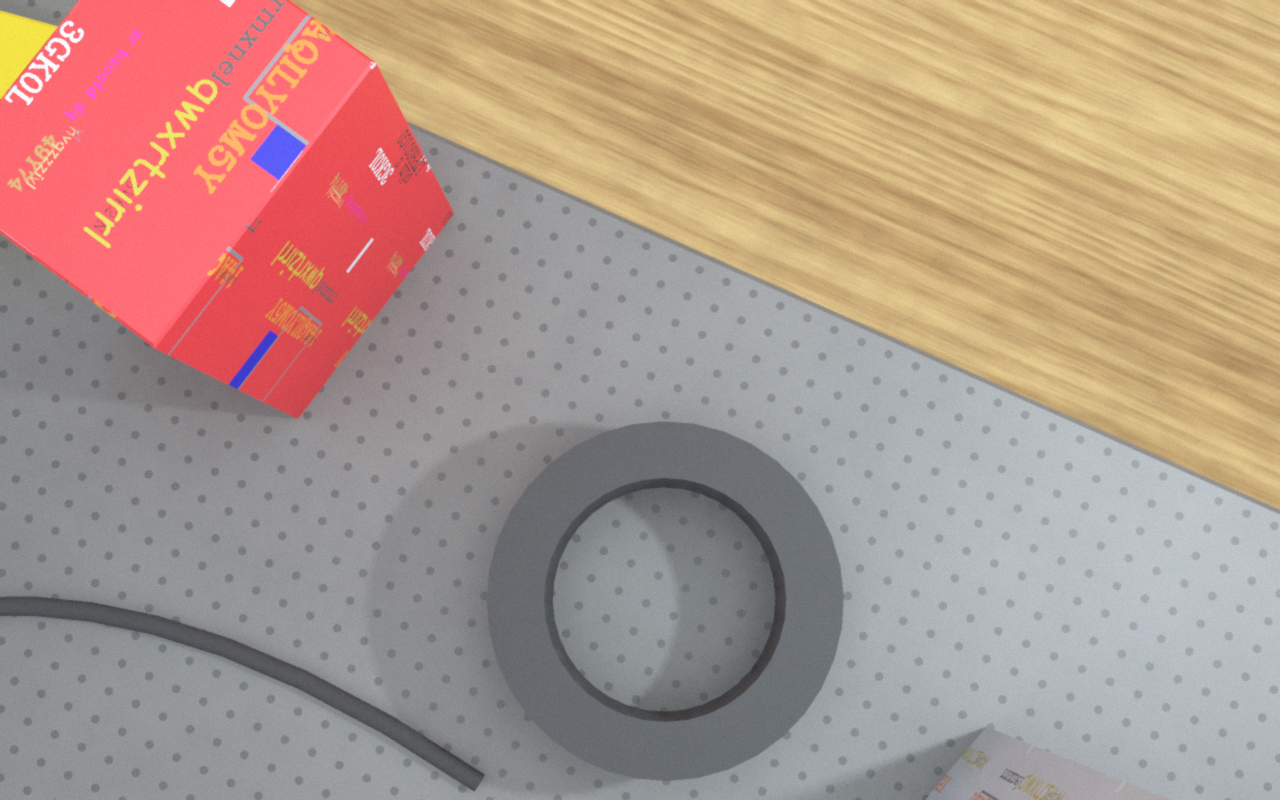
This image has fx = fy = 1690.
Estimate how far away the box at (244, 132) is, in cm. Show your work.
Real span: about 9.0 cm
Edges: (109, 314), (324, 25)
Span in pixels = sqrt((324 - 109)^2 + (314 - 25)^2) = 360 px
Depth = focal length * real span / span in pixels = 1690 * 9.0 / 360 = 42.2 cm
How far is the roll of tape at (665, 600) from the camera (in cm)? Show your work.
Real span: about 11.1 cm
Edges: (539, 474), (791, 727)
Span in pixels = sqrt((791 - 539)^2 + (727 - 474)^2) = 357 px
Depth = focal length * real span / span in pixels = 1690 * 11.1 / 357 = 52.5 cm
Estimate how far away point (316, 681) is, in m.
0.568
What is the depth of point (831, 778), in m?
0.569
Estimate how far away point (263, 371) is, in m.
0.510
